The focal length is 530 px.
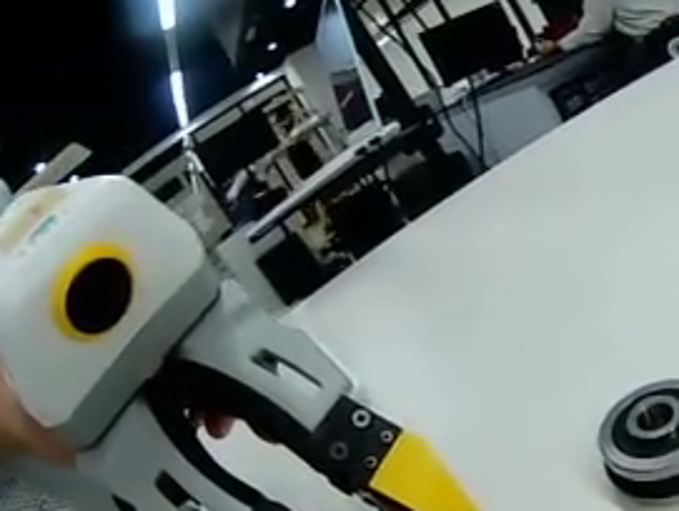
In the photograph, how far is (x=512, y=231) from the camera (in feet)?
1.43

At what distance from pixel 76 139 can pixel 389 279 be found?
4.94 meters

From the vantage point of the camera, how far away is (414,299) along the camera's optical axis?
1.398ft

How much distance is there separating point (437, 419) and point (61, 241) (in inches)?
7.65

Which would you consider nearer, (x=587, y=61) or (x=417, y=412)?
(x=417, y=412)

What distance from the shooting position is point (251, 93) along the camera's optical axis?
5575mm

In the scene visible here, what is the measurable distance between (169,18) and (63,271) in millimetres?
3825

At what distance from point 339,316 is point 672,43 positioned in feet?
5.78

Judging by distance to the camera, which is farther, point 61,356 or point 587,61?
point 587,61

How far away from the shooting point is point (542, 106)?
77.35 inches

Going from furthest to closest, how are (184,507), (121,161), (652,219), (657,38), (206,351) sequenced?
(121,161), (657,38), (652,219), (206,351), (184,507)

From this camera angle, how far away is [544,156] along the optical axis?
1.988 ft

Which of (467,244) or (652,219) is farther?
(467,244)

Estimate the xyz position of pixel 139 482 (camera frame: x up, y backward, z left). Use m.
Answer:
(-0.067, -0.148, 0.066)

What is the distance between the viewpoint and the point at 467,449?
21.7 centimetres

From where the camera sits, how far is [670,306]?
21.1 centimetres

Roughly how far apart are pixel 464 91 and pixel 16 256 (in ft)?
8.53

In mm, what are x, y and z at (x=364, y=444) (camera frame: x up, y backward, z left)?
(-54, -146, -6)

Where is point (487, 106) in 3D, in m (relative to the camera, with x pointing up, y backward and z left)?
(0.661, -2.179, -0.612)

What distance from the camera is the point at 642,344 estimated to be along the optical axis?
0.665 ft

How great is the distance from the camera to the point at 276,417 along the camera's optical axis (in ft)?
0.52

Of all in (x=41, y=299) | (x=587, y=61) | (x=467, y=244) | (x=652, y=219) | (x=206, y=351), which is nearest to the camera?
(x=41, y=299)

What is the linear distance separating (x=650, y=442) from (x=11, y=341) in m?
0.19
